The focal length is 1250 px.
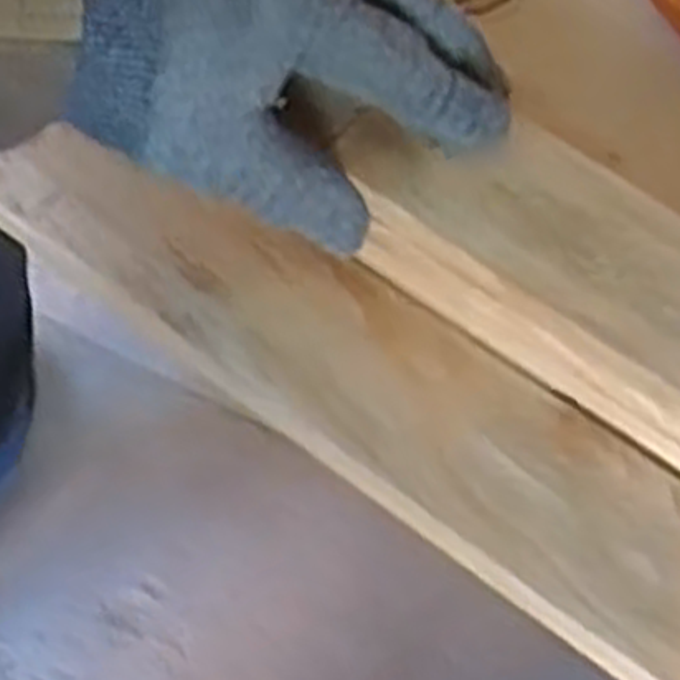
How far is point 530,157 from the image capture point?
1.371ft

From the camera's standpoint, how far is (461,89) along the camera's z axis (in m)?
0.40

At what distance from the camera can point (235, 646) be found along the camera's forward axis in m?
1.02

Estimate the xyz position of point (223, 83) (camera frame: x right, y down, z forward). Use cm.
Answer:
(-3.5, -7.7, 37.4)

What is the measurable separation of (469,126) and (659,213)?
6.9cm

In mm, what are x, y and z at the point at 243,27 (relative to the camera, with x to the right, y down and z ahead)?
(-29, -93, 370)

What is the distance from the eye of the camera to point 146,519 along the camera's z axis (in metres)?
1.06

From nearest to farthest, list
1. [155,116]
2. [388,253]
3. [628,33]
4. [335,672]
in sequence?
1. [155,116]
2. [388,253]
3. [628,33]
4. [335,672]

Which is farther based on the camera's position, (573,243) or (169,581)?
(169,581)

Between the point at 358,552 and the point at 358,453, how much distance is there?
0.64 metres

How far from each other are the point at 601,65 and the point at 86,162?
211 mm

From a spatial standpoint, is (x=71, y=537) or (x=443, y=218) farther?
(x=71, y=537)

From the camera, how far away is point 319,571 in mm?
1037

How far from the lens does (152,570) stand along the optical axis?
1.04 metres

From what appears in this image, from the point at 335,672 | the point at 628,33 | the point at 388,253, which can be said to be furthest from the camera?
the point at 335,672

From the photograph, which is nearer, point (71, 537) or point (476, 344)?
point (476, 344)

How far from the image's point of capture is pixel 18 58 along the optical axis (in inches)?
14.26

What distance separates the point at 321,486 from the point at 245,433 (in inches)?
3.23

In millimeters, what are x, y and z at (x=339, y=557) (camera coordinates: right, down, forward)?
(0, 179, 1040)

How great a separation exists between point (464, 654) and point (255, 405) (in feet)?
2.02

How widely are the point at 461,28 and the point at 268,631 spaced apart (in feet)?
2.30

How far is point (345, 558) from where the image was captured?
1.04 metres

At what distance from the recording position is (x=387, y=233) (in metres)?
0.43
